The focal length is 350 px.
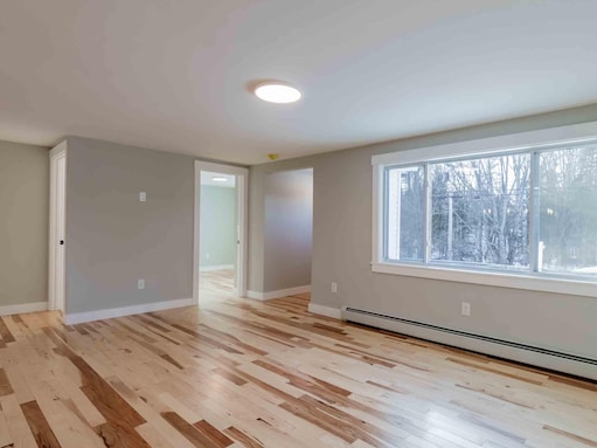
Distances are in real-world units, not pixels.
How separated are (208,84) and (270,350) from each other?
7.85 feet

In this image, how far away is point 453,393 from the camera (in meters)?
2.42

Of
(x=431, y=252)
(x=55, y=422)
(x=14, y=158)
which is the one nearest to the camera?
(x=55, y=422)

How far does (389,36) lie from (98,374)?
3171 millimetres

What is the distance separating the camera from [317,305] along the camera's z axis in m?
4.77

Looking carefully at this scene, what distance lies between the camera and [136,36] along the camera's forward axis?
197 cm

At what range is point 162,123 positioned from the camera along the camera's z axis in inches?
143

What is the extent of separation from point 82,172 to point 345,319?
3698 mm

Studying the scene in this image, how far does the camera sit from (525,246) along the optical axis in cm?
306

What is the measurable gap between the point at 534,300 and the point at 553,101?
168 cm

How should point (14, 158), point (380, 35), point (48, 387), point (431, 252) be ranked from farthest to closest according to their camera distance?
1. point (14, 158)
2. point (431, 252)
3. point (48, 387)
4. point (380, 35)

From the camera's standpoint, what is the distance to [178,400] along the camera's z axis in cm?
240

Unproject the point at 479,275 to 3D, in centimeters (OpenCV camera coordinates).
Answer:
(178, 50, 324)

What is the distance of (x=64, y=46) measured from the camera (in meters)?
2.10

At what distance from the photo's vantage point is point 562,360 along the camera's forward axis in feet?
8.85

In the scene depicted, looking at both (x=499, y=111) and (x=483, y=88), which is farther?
(x=499, y=111)

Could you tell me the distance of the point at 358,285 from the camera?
4312 mm

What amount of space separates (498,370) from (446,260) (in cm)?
119

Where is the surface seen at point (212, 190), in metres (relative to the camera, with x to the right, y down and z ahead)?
(-2.24, -0.88, 9.28)

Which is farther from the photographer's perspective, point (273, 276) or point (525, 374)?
point (273, 276)

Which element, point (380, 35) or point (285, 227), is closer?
point (380, 35)

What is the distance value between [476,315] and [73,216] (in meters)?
4.66

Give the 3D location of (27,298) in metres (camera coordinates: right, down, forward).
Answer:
(-3.61, 1.01, 4.90)
